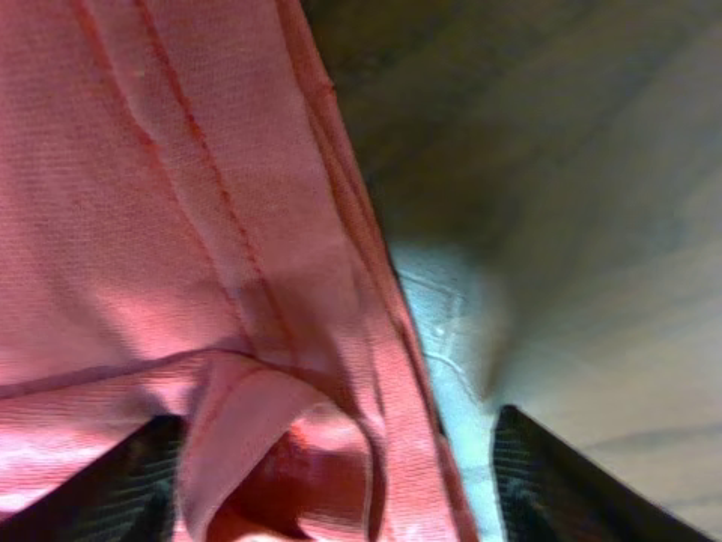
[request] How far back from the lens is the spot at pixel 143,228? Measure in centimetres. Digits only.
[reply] 7.1
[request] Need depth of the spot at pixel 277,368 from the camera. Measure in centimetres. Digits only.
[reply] 8.5
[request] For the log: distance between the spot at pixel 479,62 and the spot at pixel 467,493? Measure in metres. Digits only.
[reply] 0.093
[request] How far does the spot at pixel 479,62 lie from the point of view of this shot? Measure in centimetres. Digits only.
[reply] 6.7
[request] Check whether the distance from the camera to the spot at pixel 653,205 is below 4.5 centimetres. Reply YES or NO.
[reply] NO
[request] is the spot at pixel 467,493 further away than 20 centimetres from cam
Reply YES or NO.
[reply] NO
